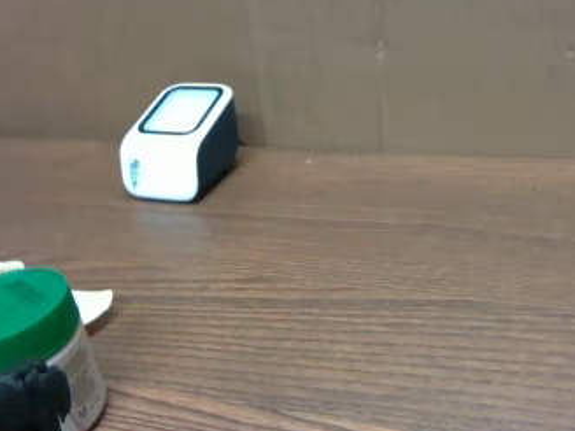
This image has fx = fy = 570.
(1) What about the green-lidded jar at 7,323, within 50 centimeters of the jaw tips?
Solution: Yes.
